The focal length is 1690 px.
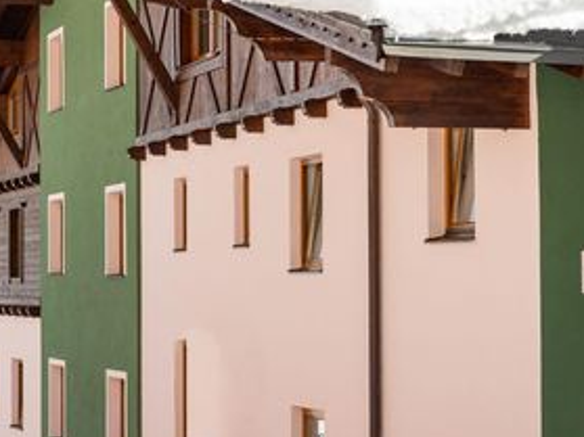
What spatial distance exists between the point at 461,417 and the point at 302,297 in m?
3.23

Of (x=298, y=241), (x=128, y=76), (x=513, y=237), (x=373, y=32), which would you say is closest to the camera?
(x=373, y=32)

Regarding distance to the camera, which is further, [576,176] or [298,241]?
[298,241]

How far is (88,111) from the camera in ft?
69.7

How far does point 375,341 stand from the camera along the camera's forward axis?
41.9 ft

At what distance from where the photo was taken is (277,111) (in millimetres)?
14775

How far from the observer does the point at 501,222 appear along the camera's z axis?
11.1 meters

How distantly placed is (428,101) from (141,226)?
974cm

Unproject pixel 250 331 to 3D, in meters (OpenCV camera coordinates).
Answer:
(-0.39, 1.06, 15.89)

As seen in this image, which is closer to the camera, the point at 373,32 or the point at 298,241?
the point at 373,32

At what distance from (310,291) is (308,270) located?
245mm

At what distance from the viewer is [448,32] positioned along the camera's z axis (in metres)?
9.19

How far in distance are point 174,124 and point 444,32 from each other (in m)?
9.16

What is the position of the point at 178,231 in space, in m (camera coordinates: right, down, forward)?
(-1.21, 0.13, 18.22)

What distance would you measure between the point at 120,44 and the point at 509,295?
33.5 feet

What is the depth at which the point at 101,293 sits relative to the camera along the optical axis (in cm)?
2092

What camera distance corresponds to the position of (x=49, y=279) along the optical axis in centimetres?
2335

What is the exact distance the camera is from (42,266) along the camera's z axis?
2368cm

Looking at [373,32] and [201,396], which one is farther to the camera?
[201,396]

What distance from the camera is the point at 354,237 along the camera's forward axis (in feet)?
44.1

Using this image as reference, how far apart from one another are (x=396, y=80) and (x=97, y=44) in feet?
37.2

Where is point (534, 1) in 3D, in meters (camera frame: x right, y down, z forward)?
(1.36, -1.22, 9.46)

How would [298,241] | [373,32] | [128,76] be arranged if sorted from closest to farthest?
1. [373,32]
2. [298,241]
3. [128,76]
